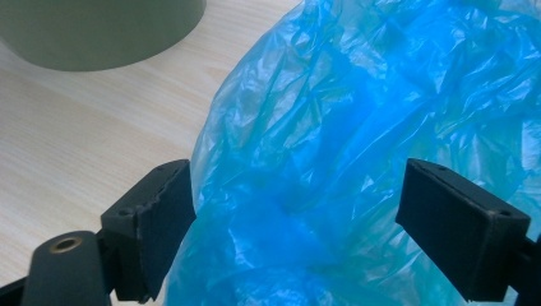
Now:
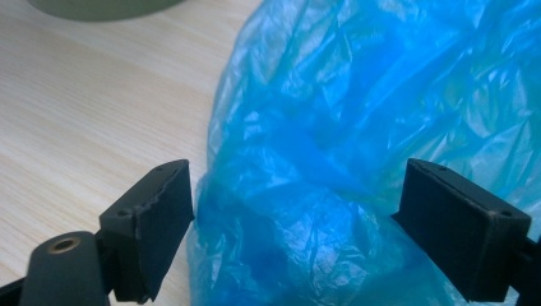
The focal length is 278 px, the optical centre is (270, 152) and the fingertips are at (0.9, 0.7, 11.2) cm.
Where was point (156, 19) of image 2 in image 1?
[137, 68]
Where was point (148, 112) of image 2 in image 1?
[127, 169]
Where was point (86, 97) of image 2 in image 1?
[65, 152]
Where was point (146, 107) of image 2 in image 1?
[125, 163]
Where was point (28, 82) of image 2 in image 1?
[8, 137]
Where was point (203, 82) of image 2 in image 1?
[182, 136]
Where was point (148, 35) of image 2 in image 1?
[129, 85]
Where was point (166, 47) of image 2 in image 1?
[146, 98]
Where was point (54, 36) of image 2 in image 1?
[36, 87]
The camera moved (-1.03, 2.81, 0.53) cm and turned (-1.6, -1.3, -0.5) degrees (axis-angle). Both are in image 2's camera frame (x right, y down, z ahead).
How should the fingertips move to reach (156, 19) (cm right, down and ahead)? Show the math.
Same point in image 1: (137, 68)
Lens distortion: small
Without the rotation = (137, 68) rotated by (1.6, 1.3, 0.5) degrees = (144, 59)
Disparity in y = 59 - 19 = 40 px
Pixels from centre = 59 - 152 = -93 px
Depth = (focal length · move down - pixels from centre · move ahead) / disparity = (278 · 2.81 - (-93) · 0.53) / 40 = (781.18 - (-49.29)) / 40 = 830.47 / 40 = 20.8 cm
Right of the camera ≈ -8.6 cm
Down from the camera ≈ -10.1 cm
From the fingertips = (right, down, depth) - fingertips = (-8.6, -10.1, 20.8) - (0.9, 0.7, 11.2) = (-9.5, -10.8, 9.6) cm
If I closed now, would that point be between the fingertips? no
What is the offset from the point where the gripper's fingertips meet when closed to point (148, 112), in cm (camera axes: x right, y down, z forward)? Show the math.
Same point in image 1: (127, 169)
Lens distortion: small
Without the rotation = (127, 169) rotated by (1.6, 1.3, 0.5) degrees = (135, 160)
Disparity in y = 160 - 112 = 48 px
Pixels from centre = 160 - 152 = 8 px
Depth = (focal length · move down - pixels from centre · move ahead) / disparity = (278 · 2.81 - 8 · 0.53) / 48 = (781.18 - 4.24) / 48 = 776.94 / 48 = 16.2 cm
Right of the camera = (x - centre x) · depth / focal length = (148 - 270) · 16.2 / 278 = -7.1 cm
Down from the camera = (y - centre y) · depth / focal length = (112 - 152) · 16.2 / 278 = -2.3 cm
From the fingertips = (right, down, depth) - fingertips = (-7.1, -2.3, 16.2) - (0.9, 0.7, 11.2) = (-8.0, -3.0, 5.0) cm
If I closed now, would that point be between the fingertips? no
